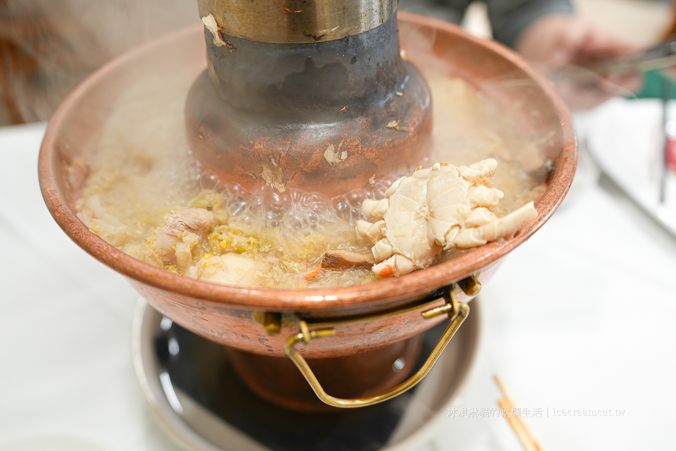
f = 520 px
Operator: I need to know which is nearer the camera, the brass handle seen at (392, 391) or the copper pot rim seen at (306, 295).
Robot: The copper pot rim is the nearer one.
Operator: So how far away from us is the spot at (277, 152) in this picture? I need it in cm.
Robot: 34.3 cm.
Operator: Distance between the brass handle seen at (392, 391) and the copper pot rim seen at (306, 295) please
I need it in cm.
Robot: Somewhere around 9.0 cm.
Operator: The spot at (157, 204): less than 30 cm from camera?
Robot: No
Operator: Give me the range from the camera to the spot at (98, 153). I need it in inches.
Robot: The camera is 16.6 in from the spot at (98, 153).
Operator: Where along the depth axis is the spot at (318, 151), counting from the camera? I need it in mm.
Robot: The spot at (318, 151) sits about 343 mm away.
